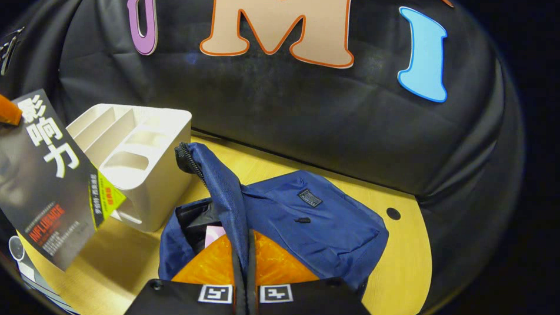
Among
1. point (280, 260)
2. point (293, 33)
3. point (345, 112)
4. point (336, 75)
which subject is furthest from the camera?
point (345, 112)

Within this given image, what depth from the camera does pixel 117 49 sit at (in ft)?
1.175

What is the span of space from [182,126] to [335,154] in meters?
0.416

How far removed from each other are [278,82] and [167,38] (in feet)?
1.139

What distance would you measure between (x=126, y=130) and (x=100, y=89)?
18.94 inches

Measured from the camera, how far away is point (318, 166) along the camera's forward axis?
1.946ft

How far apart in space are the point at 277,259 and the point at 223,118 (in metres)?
0.507

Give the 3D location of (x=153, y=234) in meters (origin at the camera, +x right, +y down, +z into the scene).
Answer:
(-0.221, 0.162, 0.257)

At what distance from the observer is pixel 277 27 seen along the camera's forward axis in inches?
12.72

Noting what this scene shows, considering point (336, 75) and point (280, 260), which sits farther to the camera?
point (336, 75)

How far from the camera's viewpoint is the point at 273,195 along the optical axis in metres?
0.391

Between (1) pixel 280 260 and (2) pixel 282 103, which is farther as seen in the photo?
(2) pixel 282 103

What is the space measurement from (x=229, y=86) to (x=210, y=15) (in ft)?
0.760

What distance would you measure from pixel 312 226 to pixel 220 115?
1.386ft

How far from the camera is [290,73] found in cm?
40.2

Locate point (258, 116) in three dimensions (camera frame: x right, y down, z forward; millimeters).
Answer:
(-57, -129, 506)

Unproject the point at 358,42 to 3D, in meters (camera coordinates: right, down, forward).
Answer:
(0.187, -0.276, 0.315)

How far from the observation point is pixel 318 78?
1.308 feet

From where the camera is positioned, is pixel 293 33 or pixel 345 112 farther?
pixel 345 112

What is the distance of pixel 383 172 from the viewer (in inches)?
21.21

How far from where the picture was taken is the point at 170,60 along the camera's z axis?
1.331 feet

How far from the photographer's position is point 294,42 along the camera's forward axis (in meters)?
0.344

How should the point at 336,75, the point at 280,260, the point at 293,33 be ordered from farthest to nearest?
1. the point at 336,75
2. the point at 293,33
3. the point at 280,260
